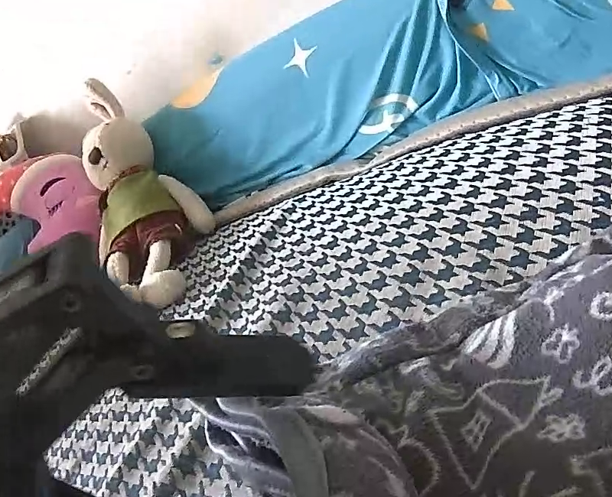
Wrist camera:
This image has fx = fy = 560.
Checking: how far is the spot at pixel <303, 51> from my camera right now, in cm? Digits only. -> 60.9
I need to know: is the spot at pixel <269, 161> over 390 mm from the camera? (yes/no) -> yes
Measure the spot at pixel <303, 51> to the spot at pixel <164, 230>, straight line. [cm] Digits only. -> 25.1
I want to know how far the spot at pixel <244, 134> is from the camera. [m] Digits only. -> 0.686
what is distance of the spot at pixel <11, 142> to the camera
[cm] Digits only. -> 95.7
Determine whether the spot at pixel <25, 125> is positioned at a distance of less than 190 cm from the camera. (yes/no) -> yes
